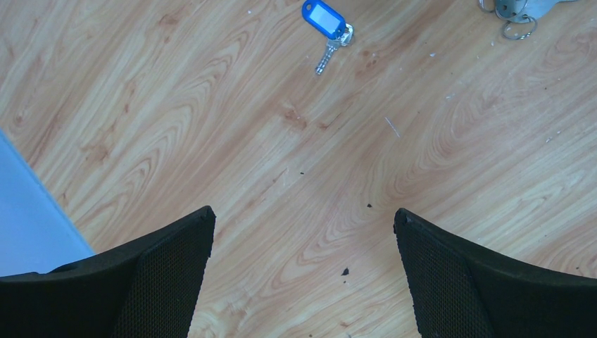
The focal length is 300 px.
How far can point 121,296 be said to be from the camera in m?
0.074

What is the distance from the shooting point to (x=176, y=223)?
0.379 feet

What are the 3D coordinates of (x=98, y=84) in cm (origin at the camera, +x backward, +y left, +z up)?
(-36.7, 25.1, 10.7)

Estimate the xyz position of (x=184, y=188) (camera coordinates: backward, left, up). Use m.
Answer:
(-0.351, 0.138, -0.019)

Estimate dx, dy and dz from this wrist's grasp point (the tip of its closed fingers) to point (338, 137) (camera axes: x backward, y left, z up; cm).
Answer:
(-14.8, -3.4, 5.2)

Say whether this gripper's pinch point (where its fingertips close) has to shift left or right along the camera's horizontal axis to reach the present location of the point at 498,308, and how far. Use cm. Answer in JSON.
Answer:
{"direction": "right", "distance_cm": 4.5}

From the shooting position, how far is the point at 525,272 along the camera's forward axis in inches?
2.69

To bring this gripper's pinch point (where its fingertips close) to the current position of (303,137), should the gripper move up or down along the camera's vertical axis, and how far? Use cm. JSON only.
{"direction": "up", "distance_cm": 5.3}

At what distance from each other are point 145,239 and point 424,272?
0.097 m

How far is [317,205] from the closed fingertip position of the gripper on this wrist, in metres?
0.163

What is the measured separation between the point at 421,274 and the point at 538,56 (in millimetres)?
240

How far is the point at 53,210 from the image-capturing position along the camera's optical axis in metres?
0.441

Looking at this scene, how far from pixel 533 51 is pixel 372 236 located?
21.0 centimetres

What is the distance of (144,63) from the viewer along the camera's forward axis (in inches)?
13.64

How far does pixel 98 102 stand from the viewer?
0.370 meters

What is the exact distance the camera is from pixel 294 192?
1.037ft

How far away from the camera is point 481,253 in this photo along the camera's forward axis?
0.087 m

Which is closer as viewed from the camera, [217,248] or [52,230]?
[217,248]

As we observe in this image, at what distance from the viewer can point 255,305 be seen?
0.344 meters

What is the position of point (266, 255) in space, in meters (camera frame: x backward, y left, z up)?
(-0.333, 0.041, -0.091)

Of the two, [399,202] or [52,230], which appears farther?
[52,230]

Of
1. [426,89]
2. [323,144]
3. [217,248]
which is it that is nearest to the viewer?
[426,89]

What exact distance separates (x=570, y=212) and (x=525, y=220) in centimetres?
3.4

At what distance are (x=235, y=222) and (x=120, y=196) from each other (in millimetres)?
161

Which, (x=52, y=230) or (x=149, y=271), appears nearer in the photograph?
(x=149, y=271)

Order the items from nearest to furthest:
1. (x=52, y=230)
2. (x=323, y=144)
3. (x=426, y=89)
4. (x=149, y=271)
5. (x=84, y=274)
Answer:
1. (x=84, y=274)
2. (x=149, y=271)
3. (x=426, y=89)
4. (x=323, y=144)
5. (x=52, y=230)

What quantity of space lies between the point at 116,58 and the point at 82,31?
2.36 inches
